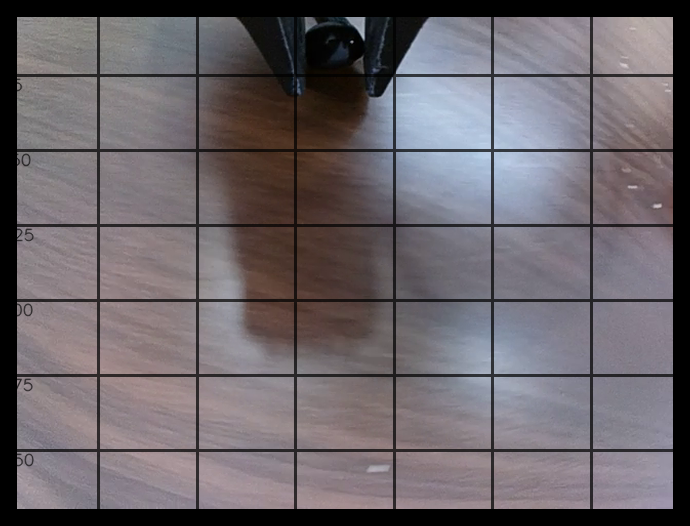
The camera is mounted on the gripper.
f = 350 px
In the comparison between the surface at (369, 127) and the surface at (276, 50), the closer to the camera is the surface at (276, 50).
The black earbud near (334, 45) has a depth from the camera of 8.3 centimeters.
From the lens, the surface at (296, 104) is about 9.4 centimeters away.
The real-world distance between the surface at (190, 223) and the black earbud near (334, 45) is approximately 6.3 centimeters.
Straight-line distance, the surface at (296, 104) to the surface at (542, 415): 12.8 centimeters.
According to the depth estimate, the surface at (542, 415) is 9.8 centimeters from the camera.
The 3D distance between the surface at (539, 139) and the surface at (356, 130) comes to 6.6 centimeters.
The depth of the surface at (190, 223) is 8.8 centimeters.
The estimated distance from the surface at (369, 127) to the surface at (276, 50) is 3.8 centimeters.
